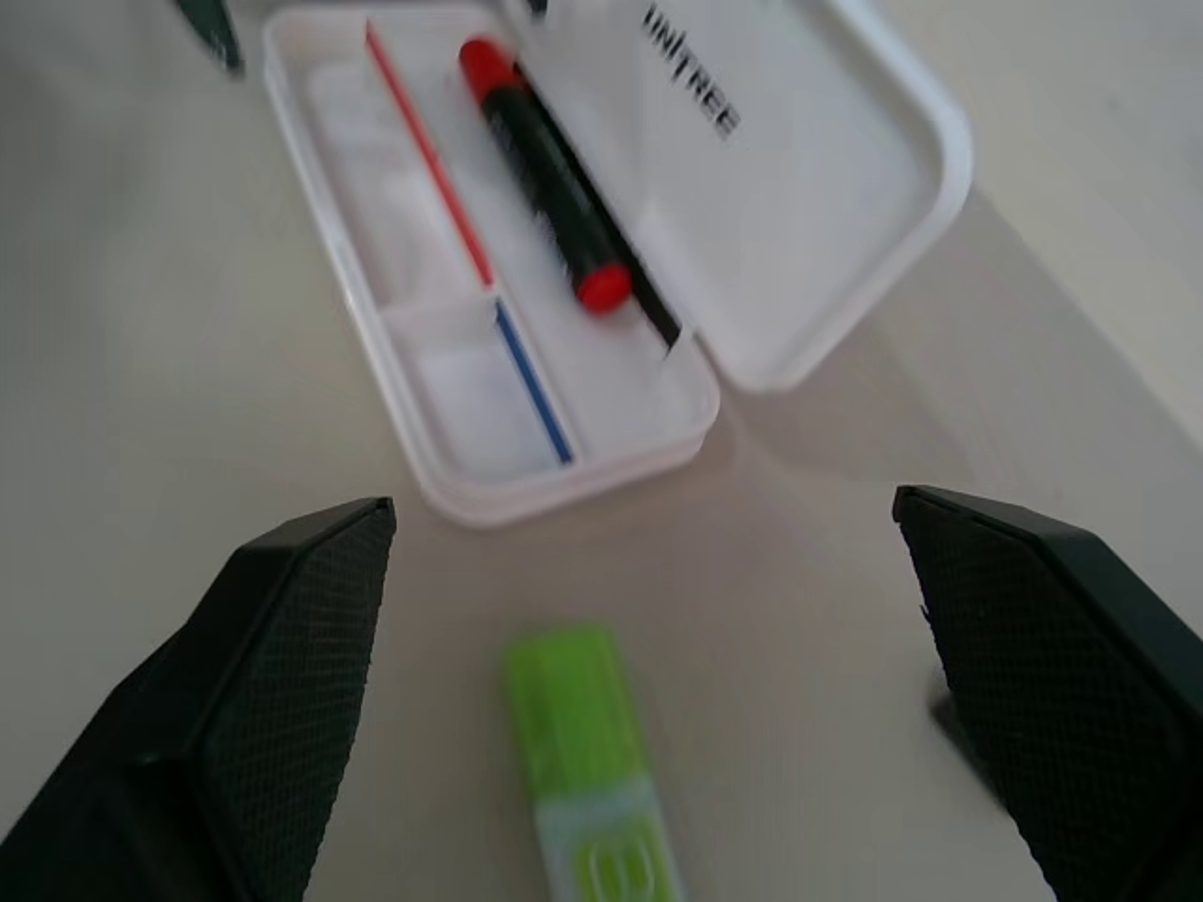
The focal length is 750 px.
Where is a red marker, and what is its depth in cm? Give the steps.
Location: (551, 173)
Edges: (521, 185), (566, 161)
Apparent size = √((566 − 521)² + (185 − 161)²) = 51 px
True size ≈ 1.7 cm
Depth = focal length × true size ÷ apparent size = 750 × 1.7 ÷ 51 = 25.0 cm
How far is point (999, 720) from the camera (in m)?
0.077
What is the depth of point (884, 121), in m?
0.163
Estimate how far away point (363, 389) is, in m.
0.206
